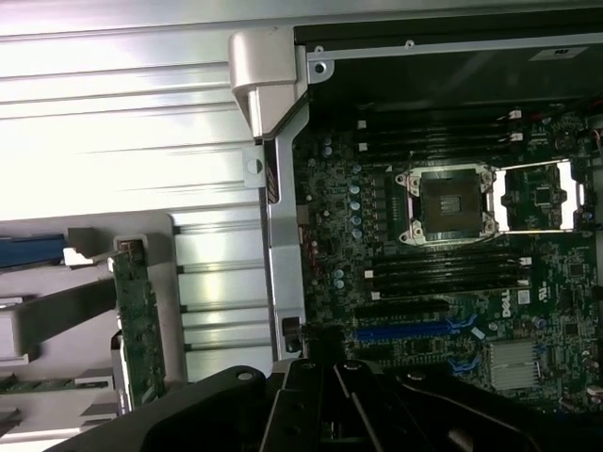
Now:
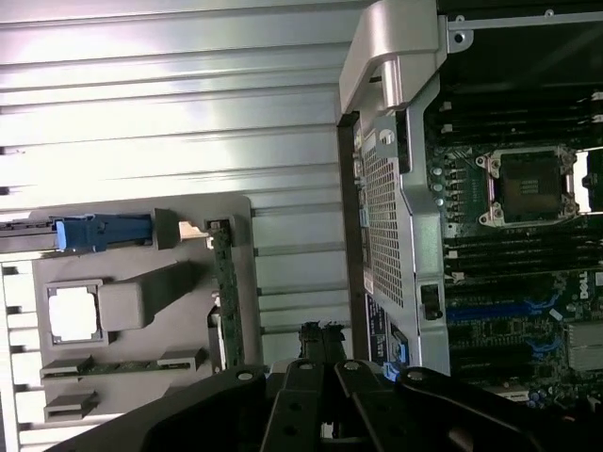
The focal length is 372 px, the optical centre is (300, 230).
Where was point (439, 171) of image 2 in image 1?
[357, 190]
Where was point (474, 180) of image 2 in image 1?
[394, 198]
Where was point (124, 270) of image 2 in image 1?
[47, 288]
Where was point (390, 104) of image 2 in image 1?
[255, 134]
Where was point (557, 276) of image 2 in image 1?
[479, 294]
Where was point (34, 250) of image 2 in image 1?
out of view
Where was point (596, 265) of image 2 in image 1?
[516, 283]
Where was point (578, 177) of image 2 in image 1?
[497, 195]
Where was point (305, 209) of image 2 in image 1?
[228, 227]
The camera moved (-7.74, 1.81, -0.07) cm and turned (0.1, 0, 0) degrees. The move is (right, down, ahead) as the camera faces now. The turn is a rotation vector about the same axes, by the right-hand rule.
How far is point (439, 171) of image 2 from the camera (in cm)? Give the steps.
In image 1: (357, 190)
Lens distortion: small
With the camera's turn undone = (357, 190) rotated by (-0.1, 0, 0) degrees = (357, 191)
Parallax in x = 357 - 439 = -82 px
Pixels from centre = 357 - 300 = 57 px
Depth = (focal length * move right - pixels from centre * move ahead) / parallax = (372 * (-7.74) - 57 * (-0.07)) / (-82) = (-2879.28 - (-3.99)) / (-82) = -2875.29 / (-82) = 35.1 cm
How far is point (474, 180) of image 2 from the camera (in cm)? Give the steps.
In image 1: (394, 198)
Lens distortion: small
With the camera's turn undone = (394, 198) rotated by (-0.1, 0, 0) degrees = (394, 199)
Parallax in x = 394 - 474 = -80 px
Pixels from centre = 394 - 300 = 94 px
Depth = (focal length * move right - pixels from centre * move ahead) / parallax = (372 * (-7.74) - 94 * (-0.07)) / (-80) = (-2879.28 - (-6.58)) / (-80) = -2872.7 / (-80) = 35.9 cm
